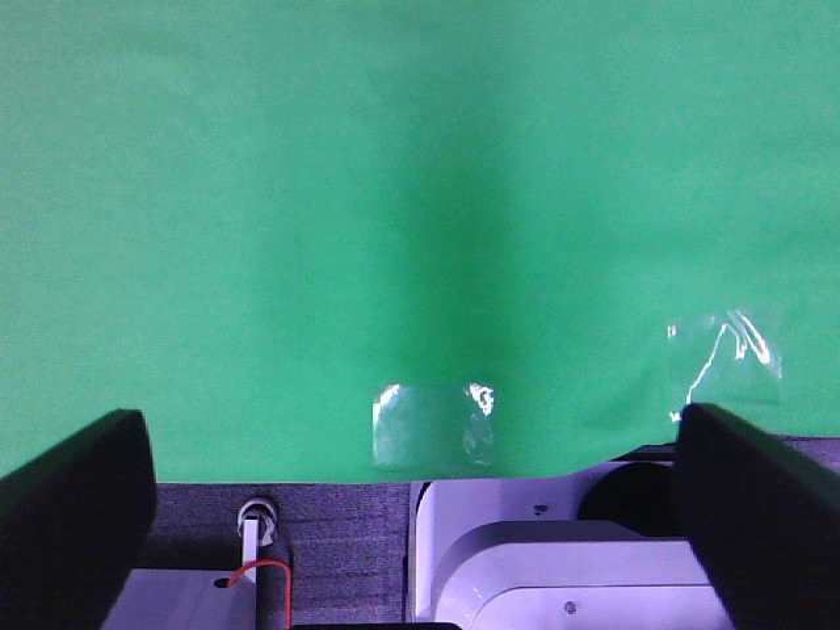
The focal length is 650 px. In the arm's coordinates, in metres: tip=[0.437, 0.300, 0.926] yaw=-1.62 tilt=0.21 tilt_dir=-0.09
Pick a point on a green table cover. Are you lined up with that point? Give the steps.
Green table cover: at (546, 217)
Where the gripper would land: (406, 290)
Error right in the image: about 0.067 m
Error up in the image: about 0.036 m
Image right, in the arm's axes = (cos(yaw), sin(yaw)) = (cos(-1.62), sin(-1.62)) = (-0.049, -0.999)
Image up, in the arm's axes = (-sin(yaw), cos(yaw)) = (0.999, -0.049)
Move = error right * image right + error up * image up = 0.067 * (-0.049, -0.999) + 0.036 * (0.999, -0.049) = (0.033, -0.069) m
Goal = tip + move = (0.437, 0.300) + (0.033, -0.069) = (0.470, 0.231) m
Distance to move = sqrt(0.033^2 + (-0.069)^2) = 0.076 m
Lined up (within 0.02 m)? 0.076 >= 0.02, so no
